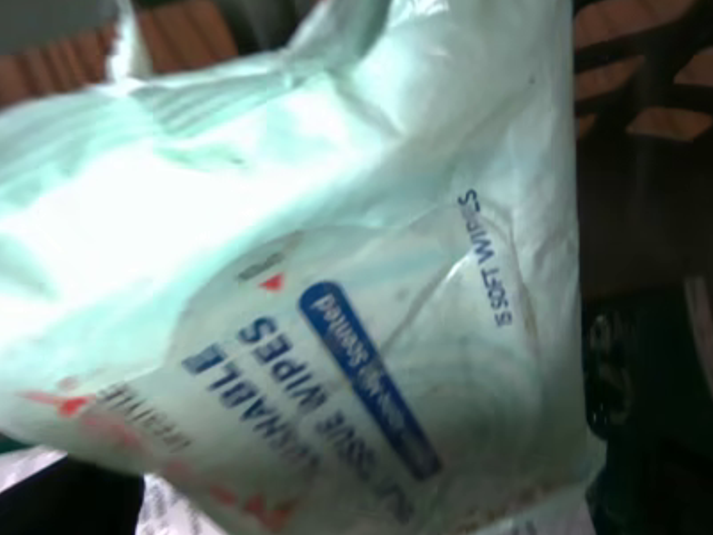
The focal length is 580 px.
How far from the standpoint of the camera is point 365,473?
8.1cm

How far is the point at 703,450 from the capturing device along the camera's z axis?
138mm

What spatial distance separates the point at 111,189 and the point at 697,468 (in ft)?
0.27

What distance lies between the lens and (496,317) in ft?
0.23

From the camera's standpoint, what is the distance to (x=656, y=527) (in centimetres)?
8.8

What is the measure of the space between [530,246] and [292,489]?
4.5cm

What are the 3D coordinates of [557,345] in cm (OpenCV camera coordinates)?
(2.8, 1.1, 7.9)

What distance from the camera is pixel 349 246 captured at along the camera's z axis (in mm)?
59

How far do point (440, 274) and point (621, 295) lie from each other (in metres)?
0.10

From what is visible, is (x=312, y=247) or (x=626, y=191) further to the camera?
(x=626, y=191)

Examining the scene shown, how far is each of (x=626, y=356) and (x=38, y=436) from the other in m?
0.13

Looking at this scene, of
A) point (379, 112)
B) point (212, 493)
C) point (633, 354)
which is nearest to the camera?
point (379, 112)

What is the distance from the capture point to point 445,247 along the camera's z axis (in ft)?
0.21

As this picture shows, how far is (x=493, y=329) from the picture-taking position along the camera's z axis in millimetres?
71

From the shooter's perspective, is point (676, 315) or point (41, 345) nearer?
point (41, 345)

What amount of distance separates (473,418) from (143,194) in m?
0.05

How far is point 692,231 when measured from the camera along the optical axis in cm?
14.2

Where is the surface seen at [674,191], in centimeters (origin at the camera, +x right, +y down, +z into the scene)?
(8.1, -1.9, 14.2)

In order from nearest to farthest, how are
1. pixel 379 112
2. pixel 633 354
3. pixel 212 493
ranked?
pixel 379 112
pixel 212 493
pixel 633 354

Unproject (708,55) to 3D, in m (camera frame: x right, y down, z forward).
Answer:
(0.068, -0.041, 0.107)

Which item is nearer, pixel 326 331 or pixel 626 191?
pixel 326 331

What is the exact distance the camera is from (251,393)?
6.6 cm
